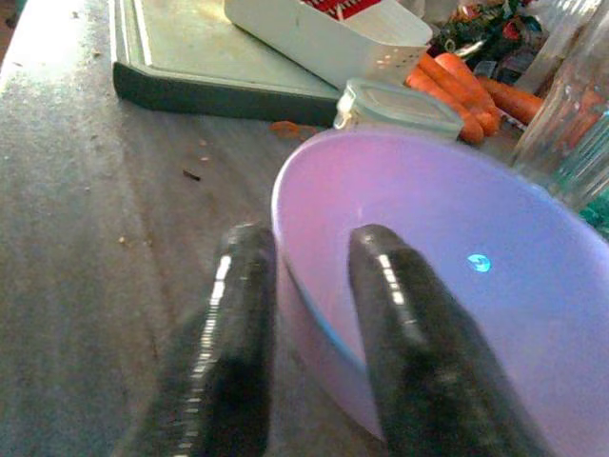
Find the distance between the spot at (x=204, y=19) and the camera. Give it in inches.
Around 14.7 inches

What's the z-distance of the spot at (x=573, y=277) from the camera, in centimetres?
Around 16.1 centimetres

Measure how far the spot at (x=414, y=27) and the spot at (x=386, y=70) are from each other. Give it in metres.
Around 0.055 metres

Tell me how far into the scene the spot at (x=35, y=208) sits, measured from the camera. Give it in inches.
Around 6.5 inches

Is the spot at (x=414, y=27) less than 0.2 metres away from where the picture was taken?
Nope

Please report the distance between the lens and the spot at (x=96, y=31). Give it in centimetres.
Around 33.4 centimetres

